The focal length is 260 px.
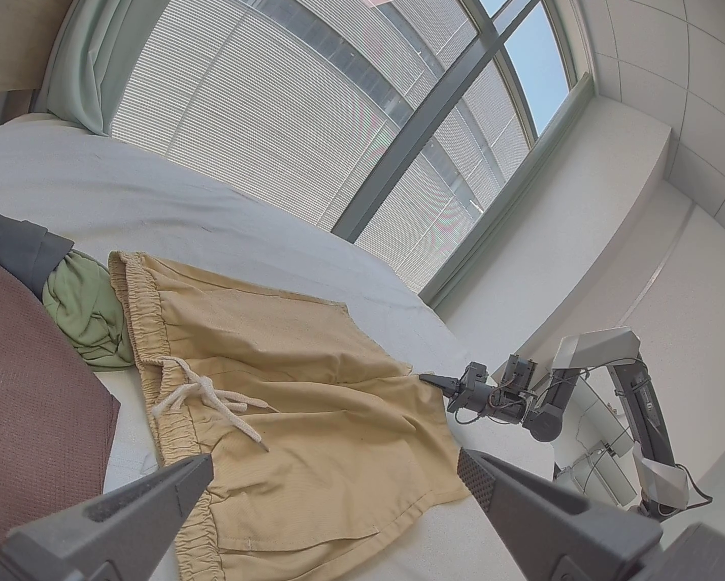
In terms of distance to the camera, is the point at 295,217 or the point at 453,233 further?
the point at 453,233

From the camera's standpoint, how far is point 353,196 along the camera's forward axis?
60.96 inches

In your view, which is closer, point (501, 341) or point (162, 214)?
point (162, 214)

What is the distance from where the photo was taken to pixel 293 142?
3.814ft

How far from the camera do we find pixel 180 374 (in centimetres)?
18.0

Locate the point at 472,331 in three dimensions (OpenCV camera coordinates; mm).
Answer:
(892, 310, 2045)

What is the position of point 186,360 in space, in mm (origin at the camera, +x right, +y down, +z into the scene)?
(-156, 59, 196)

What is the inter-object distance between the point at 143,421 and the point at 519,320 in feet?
7.19

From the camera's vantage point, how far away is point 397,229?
69.57 inches

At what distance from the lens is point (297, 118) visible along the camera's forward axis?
110.2cm

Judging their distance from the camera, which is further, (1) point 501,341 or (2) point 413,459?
(1) point 501,341

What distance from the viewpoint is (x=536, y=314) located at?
1.79 meters

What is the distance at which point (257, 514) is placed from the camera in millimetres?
145

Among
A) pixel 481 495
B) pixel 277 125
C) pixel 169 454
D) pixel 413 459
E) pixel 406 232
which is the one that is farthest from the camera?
pixel 406 232

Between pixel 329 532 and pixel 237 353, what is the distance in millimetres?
187

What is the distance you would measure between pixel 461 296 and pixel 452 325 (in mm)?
252

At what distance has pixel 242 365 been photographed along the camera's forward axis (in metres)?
0.24

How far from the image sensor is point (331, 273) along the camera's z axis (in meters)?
0.81

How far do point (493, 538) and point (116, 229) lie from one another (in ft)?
2.47

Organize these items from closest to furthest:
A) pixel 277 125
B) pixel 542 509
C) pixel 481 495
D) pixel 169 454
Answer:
pixel 542 509 → pixel 481 495 → pixel 169 454 → pixel 277 125

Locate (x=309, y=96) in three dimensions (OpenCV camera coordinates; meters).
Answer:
(-0.218, -0.908, 1.068)

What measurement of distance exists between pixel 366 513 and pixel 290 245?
71.0 cm

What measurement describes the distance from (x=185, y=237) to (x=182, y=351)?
12.32 inches
